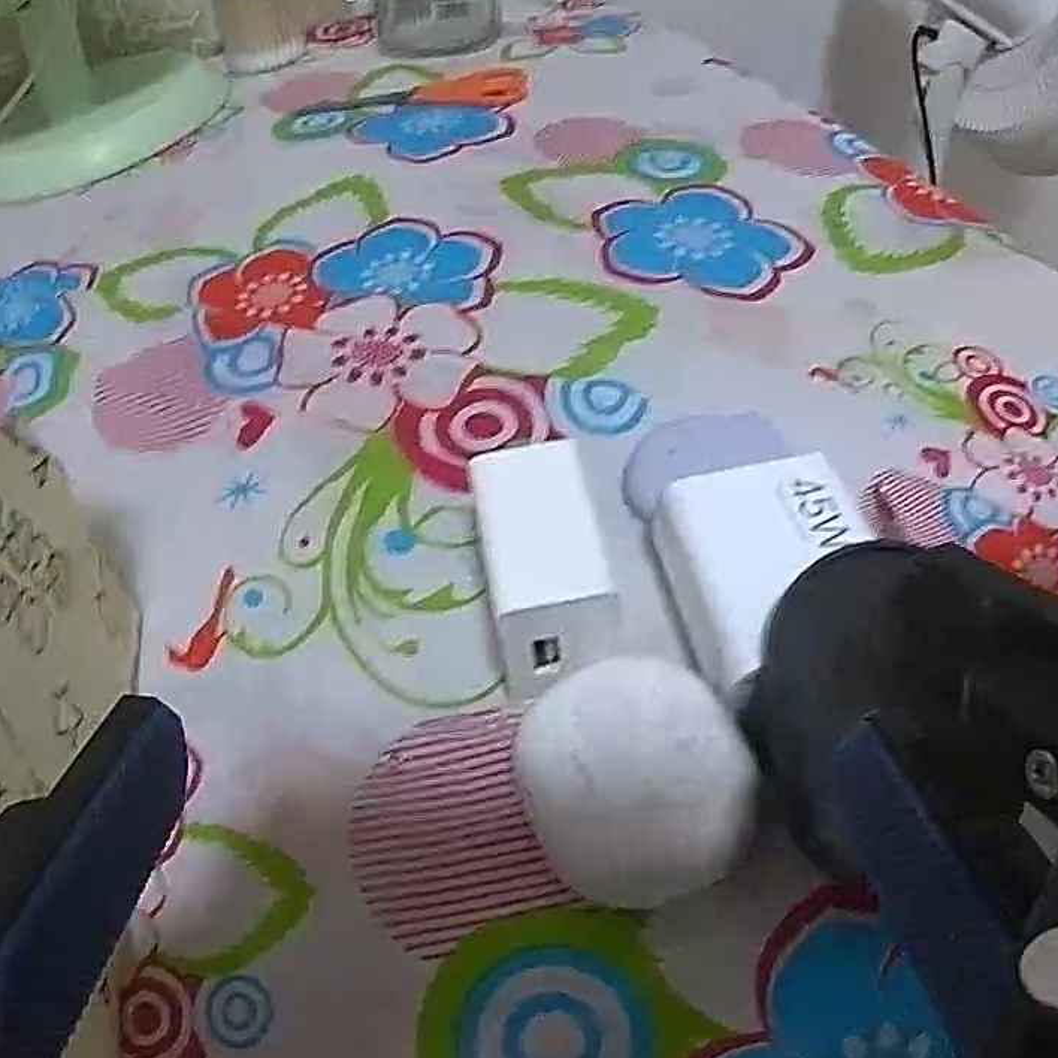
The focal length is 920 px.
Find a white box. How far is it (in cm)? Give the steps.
Pixel: (543, 549)
Edges: (485, 582), (605, 555)
Apparent span = sqrt((605 - 485)^2 + (582 - 555)^2) = 123 px
Real span: about 2.5 cm
Distance from the camera = focal length * real span / apparent span = 920 * 2.5 / 123 = 18.7 cm
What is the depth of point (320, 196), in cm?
39.5
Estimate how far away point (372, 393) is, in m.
0.291
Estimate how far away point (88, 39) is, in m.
0.551
